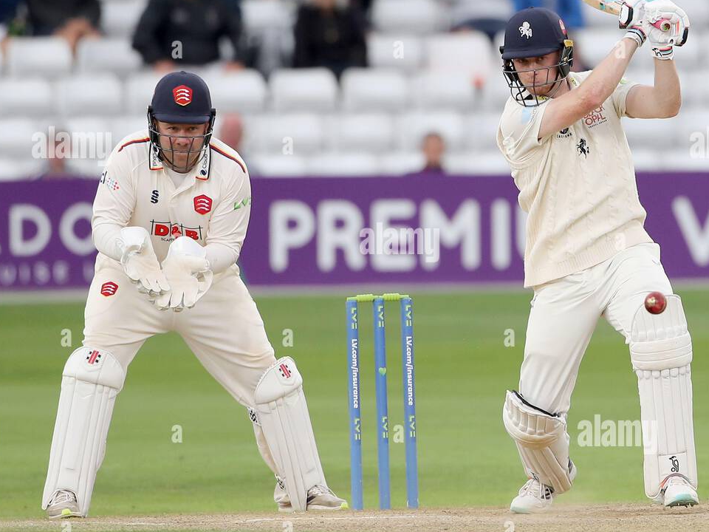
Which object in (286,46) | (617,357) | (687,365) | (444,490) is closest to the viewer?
(687,365)

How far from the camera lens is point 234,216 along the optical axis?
7630mm

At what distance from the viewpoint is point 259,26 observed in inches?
709

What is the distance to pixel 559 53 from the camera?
23.5ft

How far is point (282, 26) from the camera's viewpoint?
18072 mm

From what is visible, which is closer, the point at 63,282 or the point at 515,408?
the point at 515,408

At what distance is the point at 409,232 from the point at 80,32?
15.0ft

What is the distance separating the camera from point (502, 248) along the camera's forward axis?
50.3 feet

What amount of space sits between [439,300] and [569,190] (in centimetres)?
823

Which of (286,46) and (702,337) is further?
(286,46)

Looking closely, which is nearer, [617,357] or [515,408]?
[515,408]

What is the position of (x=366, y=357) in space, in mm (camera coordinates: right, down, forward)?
(92, 692, 13279)

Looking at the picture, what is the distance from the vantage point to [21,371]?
505 inches

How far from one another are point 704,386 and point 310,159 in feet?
18.9

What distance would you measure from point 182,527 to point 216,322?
3.24 feet

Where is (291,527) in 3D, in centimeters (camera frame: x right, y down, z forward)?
(-25, 102, 692)

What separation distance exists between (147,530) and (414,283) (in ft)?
28.4

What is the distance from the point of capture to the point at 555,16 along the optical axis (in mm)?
7160

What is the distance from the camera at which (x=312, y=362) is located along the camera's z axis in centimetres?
1297

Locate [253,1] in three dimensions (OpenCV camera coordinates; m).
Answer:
(-1.04, -2.72, 18.19)

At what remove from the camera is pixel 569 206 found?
7.15 meters

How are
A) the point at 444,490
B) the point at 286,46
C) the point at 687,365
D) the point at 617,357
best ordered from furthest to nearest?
the point at 286,46
the point at 617,357
the point at 444,490
the point at 687,365

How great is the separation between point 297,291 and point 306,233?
526 millimetres
